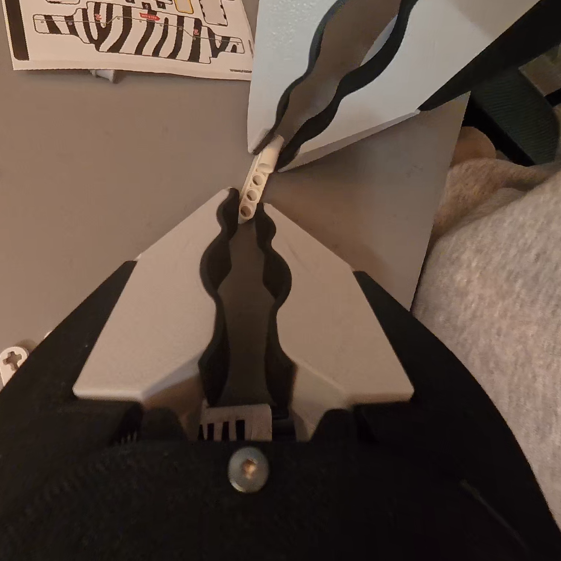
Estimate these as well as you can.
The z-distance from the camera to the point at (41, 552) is 1.8 in.
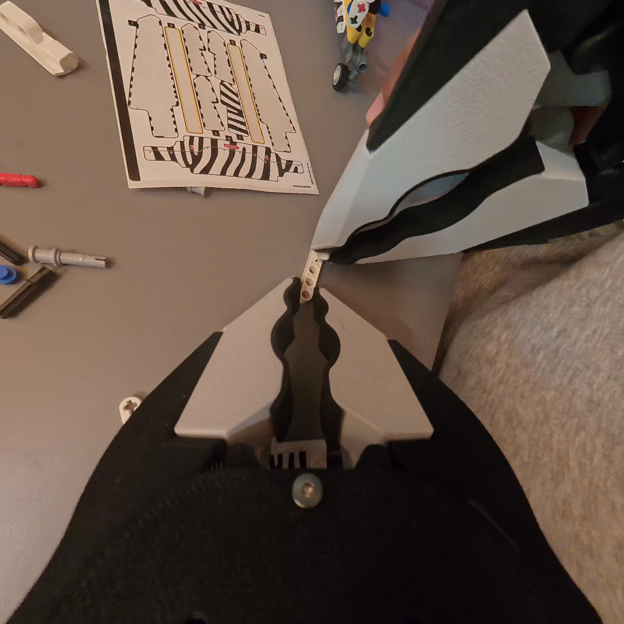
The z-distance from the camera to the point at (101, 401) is 4.2 in.
